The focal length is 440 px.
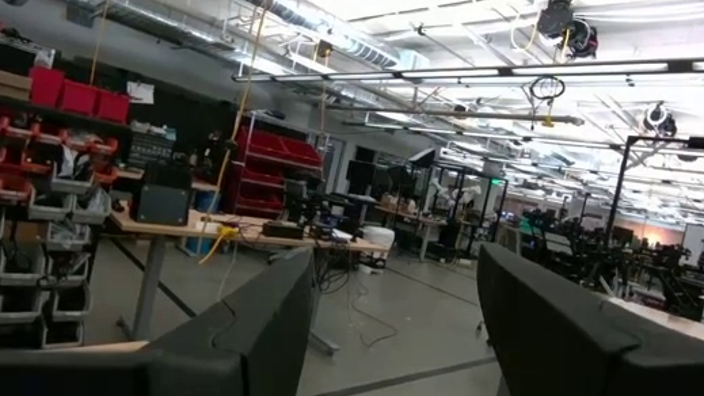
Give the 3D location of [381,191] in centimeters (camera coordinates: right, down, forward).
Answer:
(39.4, -8.4, 577.2)

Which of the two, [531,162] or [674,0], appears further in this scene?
[531,162]

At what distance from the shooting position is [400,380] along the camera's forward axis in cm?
280.3

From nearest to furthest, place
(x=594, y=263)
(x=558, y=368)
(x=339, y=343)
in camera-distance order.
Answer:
(x=558, y=368) < (x=594, y=263) < (x=339, y=343)

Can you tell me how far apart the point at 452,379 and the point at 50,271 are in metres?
2.472

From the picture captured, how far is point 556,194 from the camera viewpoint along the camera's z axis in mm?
5364

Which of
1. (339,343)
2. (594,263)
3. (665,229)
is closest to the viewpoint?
(594,263)

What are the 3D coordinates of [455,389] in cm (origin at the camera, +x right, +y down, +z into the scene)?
(67.0, 124.7, 284.6)

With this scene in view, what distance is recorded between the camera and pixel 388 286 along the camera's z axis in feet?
16.710

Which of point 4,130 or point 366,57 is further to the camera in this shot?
point 366,57

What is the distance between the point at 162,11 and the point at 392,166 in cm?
327.0

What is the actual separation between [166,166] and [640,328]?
2331 millimetres

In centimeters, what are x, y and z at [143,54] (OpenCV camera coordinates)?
(-244.4, -167.4, 498.0)

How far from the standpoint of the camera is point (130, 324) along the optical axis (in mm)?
2670

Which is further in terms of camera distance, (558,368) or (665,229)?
(665,229)

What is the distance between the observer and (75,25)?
4.771m

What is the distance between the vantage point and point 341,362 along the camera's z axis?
2883 mm

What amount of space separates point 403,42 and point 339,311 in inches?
128.78

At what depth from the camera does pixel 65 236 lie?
188.1 centimetres

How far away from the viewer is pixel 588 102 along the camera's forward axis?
509.8 centimetres

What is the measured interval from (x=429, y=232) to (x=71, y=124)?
15.860 ft

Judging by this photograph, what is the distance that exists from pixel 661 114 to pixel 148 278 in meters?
5.475

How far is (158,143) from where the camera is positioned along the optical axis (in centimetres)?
408.9
